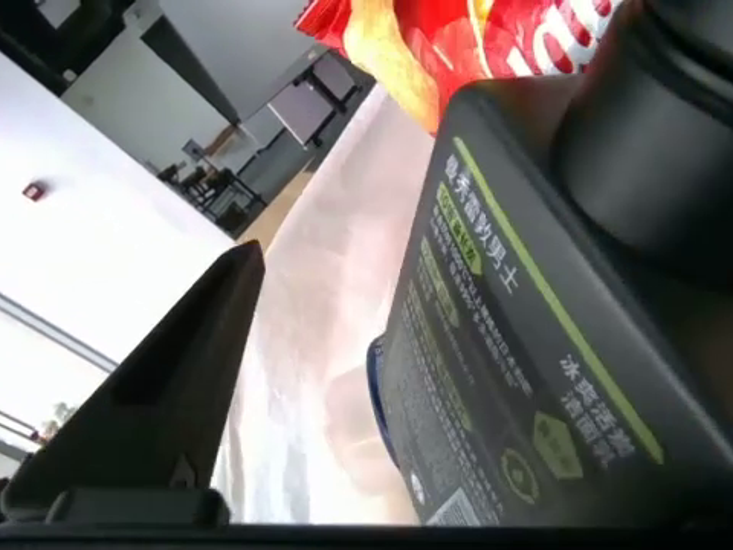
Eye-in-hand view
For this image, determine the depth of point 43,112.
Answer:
260.0cm.
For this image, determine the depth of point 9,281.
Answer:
260.7cm.
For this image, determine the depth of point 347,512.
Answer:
18.5cm.
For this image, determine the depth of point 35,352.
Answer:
268.0cm.
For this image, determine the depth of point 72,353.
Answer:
273.6cm.
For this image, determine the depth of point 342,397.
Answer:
20.0cm.
